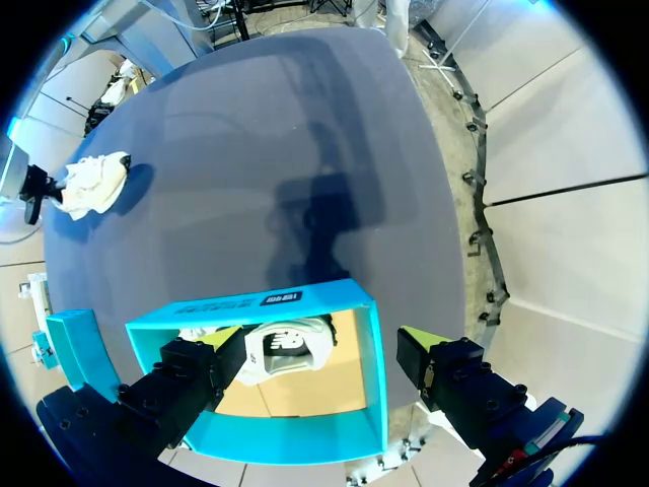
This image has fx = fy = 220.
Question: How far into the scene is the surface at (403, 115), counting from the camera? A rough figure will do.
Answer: Looks like 36 cm.

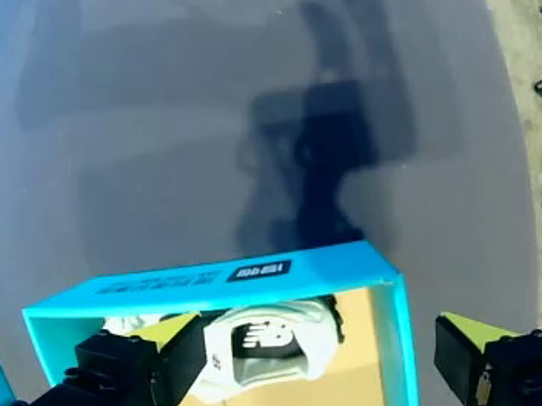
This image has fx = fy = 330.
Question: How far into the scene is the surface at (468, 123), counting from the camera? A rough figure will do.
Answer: Looks like 33 cm.

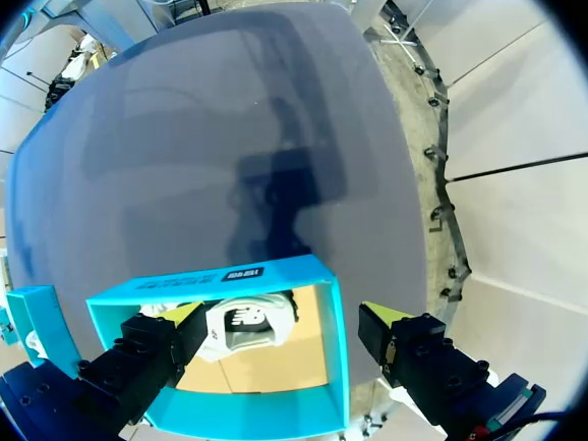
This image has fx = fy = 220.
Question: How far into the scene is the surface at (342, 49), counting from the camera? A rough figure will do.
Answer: Looks like 37 cm.

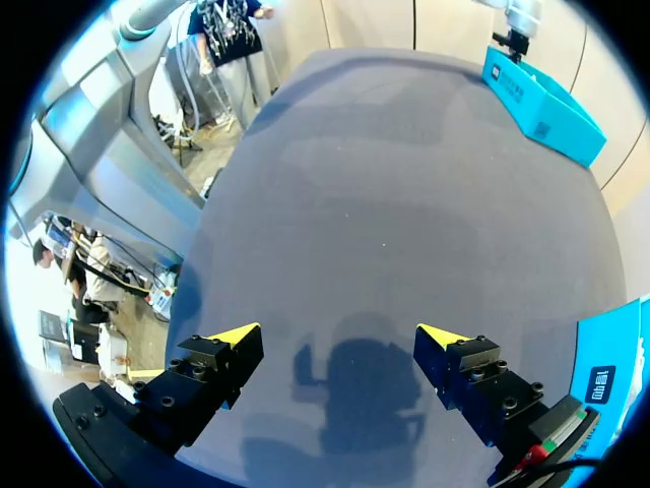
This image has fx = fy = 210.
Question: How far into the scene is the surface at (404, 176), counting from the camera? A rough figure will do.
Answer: Looks like 28 cm.

